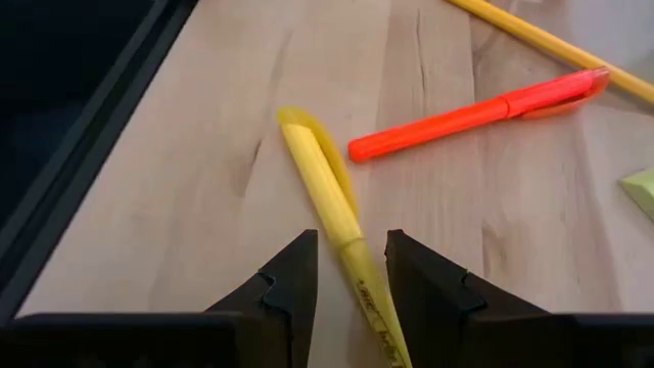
In a top-to-bottom list of what's in the photo, would the orange-red crayon @ x=470, y=110 be placed ahead of the thick yellow stick @ x=319, y=179?
Options: yes | no
Answer: yes
If a rail moved the gripper sideways until it reached the orange-red crayon @ x=470, y=110, would it carry the gripper right or left in the camera image?
Options: right | left
Answer: right
Relative to the orange-red crayon @ x=470, y=110, does the gripper go toward or away from it when sliding slightly right in the camera's view?
Options: away from | toward
Answer: toward
